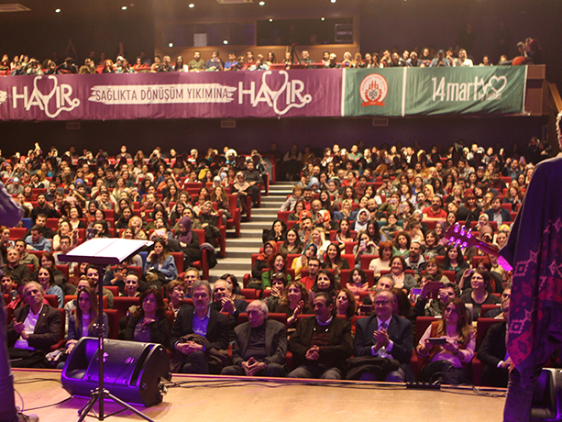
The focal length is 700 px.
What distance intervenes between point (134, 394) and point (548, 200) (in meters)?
2.30

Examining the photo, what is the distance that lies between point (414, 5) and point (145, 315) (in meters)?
13.1

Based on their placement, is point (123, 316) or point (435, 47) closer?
point (123, 316)

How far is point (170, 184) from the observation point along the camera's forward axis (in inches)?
429

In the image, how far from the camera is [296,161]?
15138mm

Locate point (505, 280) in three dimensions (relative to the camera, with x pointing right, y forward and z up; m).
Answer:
(2.03, 6.60, -0.63)

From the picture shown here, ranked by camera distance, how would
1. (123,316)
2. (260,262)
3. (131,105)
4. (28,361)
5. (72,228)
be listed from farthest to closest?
(131,105), (72,228), (260,262), (123,316), (28,361)

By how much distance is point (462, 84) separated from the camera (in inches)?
523

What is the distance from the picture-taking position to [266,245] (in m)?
7.87

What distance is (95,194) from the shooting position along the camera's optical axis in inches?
452

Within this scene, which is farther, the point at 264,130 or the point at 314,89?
the point at 264,130

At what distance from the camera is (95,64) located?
54.4 ft

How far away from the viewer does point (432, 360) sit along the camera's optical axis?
4764mm

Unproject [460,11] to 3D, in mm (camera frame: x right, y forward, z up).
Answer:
(4114, 16785, 4599)

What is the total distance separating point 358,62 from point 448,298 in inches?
380

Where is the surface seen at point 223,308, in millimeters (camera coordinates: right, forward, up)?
(-444, 5331, -749)

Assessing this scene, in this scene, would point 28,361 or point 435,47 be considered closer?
point 28,361

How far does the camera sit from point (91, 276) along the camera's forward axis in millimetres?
6443

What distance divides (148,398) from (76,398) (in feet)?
1.58

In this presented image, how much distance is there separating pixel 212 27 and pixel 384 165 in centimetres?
630

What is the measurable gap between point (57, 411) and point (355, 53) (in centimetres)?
1392

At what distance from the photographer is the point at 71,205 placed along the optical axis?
32.1 feet

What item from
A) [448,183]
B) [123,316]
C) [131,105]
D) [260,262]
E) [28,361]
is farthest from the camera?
[131,105]
